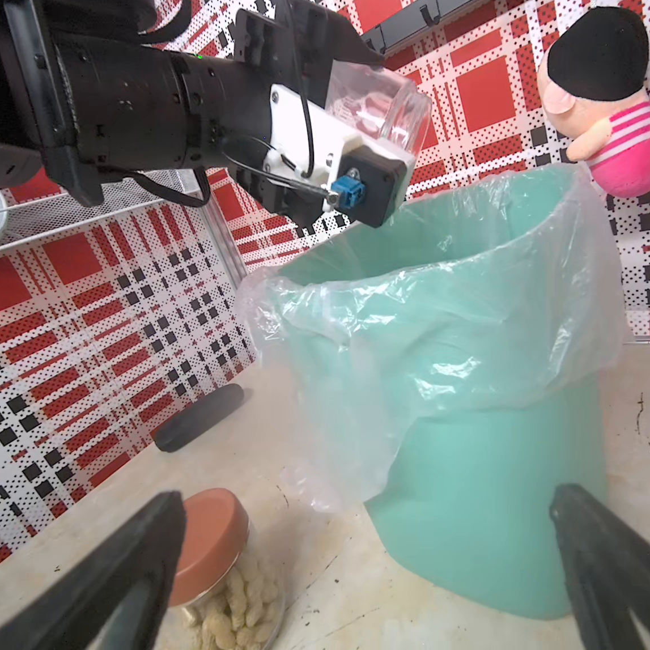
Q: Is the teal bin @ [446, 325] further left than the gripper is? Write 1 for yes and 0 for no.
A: 0
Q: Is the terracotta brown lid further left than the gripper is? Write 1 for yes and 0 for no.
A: 1
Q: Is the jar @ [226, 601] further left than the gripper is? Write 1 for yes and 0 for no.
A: 1
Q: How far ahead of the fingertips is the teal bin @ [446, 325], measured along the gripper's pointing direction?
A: 103 mm
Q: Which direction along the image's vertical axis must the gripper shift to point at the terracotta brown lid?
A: Down
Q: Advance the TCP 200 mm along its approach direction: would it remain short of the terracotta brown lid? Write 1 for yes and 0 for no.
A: 0
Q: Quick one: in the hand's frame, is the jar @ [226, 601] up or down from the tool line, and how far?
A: 236 mm down
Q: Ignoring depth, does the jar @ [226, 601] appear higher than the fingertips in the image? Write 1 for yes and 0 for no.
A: 0
